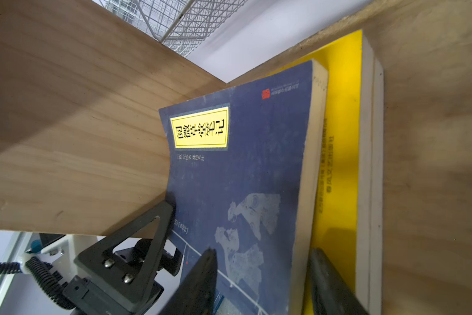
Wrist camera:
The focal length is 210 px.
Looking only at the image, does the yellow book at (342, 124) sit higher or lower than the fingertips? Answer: Higher.
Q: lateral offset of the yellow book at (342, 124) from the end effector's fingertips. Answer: Right 41 mm.
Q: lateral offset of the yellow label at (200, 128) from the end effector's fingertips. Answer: Left 53 mm.
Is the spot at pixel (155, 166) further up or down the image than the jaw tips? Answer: Up.
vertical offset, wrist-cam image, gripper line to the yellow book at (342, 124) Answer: Up 48 mm.
